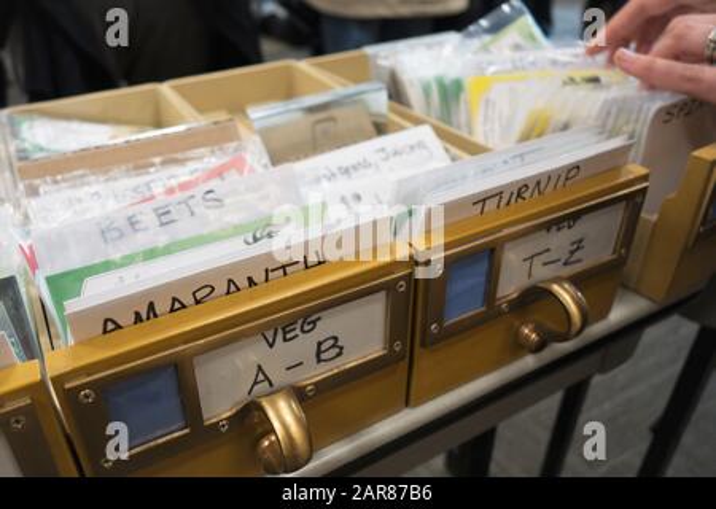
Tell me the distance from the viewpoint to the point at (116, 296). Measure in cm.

roughly 33.7 cm

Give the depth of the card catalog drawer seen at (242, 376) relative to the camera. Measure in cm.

roughly 36.9 cm

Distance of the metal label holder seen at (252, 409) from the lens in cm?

roughly 37.3 cm

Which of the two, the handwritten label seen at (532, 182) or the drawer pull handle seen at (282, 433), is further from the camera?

the handwritten label

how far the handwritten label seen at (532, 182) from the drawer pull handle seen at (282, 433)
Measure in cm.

roughly 15.7 cm

